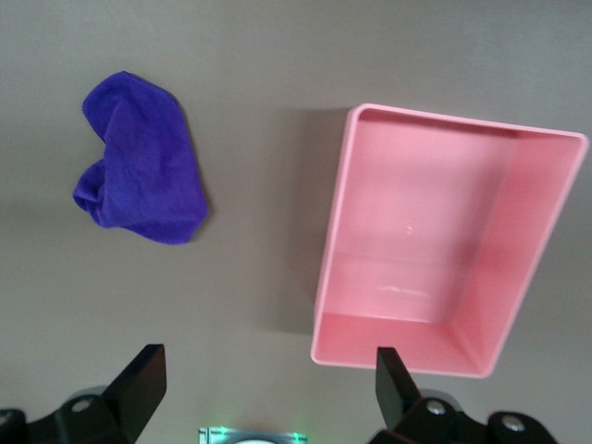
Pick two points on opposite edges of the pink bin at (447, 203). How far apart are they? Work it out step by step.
True size ~ 24.5 cm
Edge pixels: (329, 231), (537, 261)
Size in pixels = sqrt((537 - 329)**2 + (261 - 231)**2) = 210 px
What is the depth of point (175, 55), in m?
0.413
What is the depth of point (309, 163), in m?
0.461
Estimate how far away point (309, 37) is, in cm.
40.7
